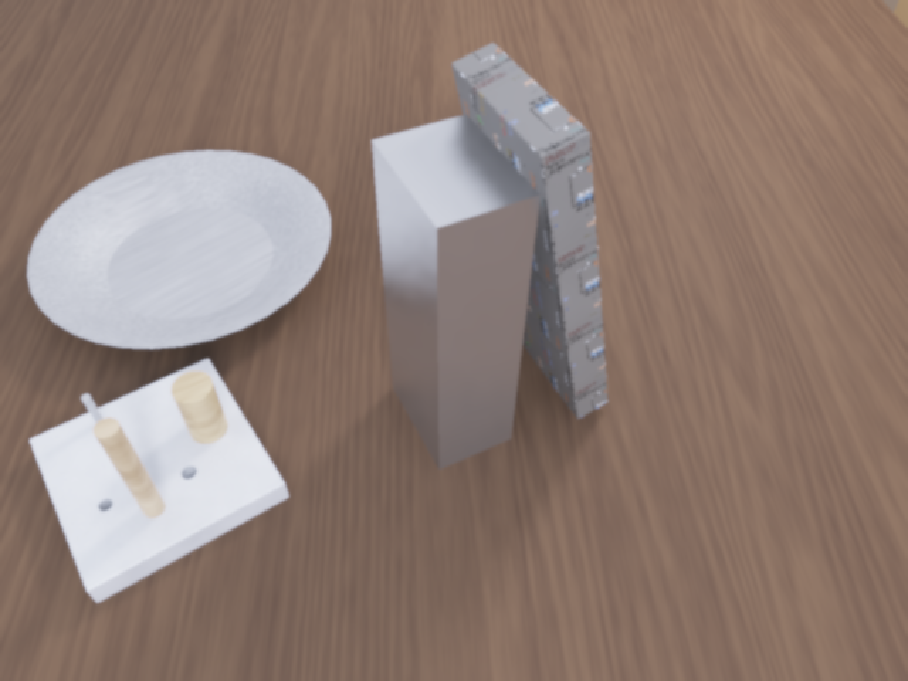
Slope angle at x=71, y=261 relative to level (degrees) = 30 degrees
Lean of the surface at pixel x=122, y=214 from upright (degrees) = 64 degrees
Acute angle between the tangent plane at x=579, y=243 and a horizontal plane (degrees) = 90 degrees
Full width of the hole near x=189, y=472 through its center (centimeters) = 0.8 cm
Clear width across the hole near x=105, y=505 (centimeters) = 0.7 cm
